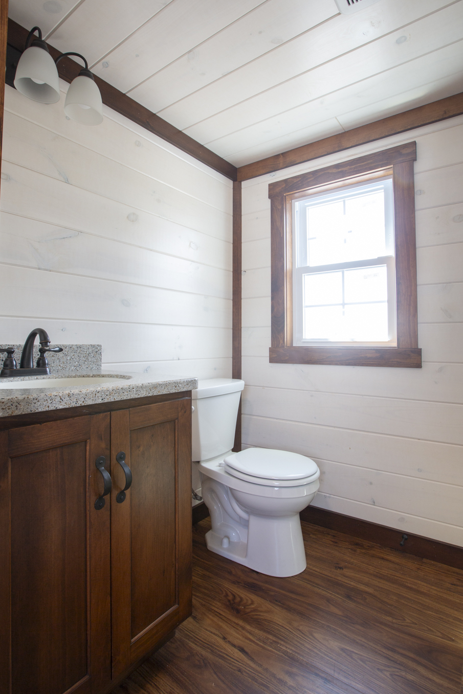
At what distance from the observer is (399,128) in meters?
1.84

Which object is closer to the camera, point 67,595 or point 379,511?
point 67,595

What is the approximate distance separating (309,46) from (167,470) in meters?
1.67

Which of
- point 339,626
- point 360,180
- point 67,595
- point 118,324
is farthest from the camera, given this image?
point 360,180

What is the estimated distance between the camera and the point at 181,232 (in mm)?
2003

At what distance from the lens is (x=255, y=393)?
7.53ft

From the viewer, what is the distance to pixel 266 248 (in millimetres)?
2285

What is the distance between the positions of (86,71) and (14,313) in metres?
0.91

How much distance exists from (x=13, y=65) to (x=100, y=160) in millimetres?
399

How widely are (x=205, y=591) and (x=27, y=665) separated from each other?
847 millimetres

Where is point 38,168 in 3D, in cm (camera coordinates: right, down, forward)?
(-73, -67, 137)

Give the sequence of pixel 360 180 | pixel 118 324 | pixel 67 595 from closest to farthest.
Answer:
pixel 67 595 < pixel 118 324 < pixel 360 180

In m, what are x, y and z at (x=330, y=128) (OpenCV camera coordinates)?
(0.53, -1.18, 1.97)

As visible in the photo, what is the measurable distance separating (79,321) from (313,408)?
132cm

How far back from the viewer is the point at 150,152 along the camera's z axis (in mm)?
1828

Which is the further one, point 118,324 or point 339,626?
point 118,324

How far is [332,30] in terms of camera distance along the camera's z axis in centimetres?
138

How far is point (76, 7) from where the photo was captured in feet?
4.16

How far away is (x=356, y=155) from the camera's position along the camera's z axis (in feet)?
6.50

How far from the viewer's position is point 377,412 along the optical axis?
1858mm

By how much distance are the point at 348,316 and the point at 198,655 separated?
5.45ft

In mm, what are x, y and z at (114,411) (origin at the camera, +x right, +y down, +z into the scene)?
(-304, 169, 932)
